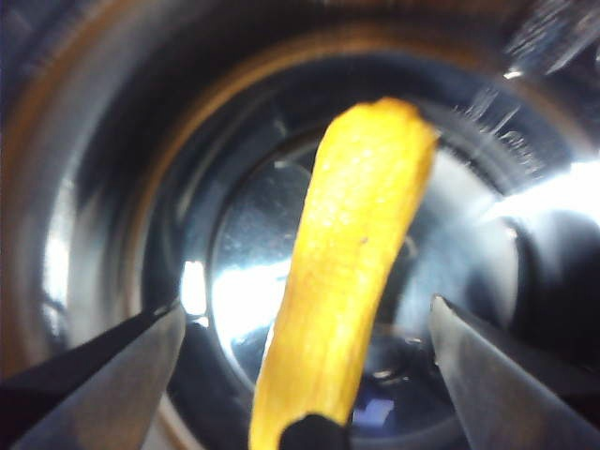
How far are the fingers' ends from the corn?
1.9 cm.

